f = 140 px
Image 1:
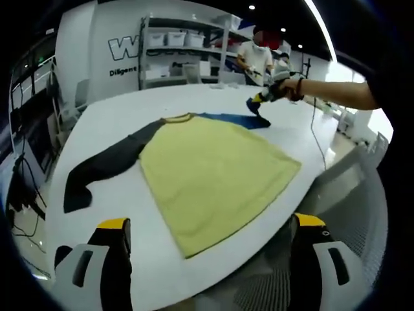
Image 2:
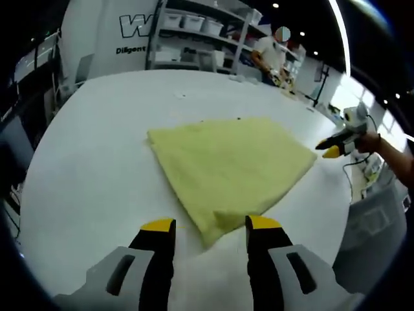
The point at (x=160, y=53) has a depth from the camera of 5 feet.
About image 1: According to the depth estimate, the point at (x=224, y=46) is 7 feet from the camera.
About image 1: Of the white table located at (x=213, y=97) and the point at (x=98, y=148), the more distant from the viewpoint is the white table located at (x=213, y=97).
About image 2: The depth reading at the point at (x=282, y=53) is 4 feet.
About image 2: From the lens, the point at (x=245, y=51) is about 9 feet away.
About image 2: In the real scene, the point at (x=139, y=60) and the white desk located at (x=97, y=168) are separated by 8 feet, point to point.
